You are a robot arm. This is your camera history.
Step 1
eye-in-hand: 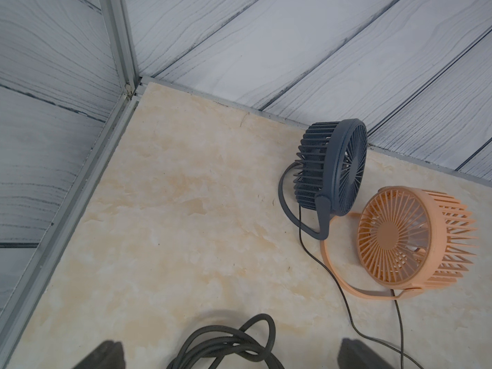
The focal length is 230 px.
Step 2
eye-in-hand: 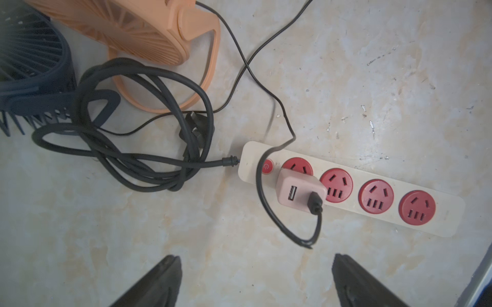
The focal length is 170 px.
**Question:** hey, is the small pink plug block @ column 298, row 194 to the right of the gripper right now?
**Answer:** Yes.

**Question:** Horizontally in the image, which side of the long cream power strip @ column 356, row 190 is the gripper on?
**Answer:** Left.

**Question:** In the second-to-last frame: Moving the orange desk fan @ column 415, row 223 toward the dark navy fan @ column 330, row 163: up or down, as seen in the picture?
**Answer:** Up.

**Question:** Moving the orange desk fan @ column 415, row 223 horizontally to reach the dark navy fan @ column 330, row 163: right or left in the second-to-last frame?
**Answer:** Left.

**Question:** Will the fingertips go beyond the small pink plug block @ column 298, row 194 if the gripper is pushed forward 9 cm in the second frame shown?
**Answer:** Yes.

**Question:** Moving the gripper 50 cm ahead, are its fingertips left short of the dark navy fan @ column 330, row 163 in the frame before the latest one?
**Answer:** No.

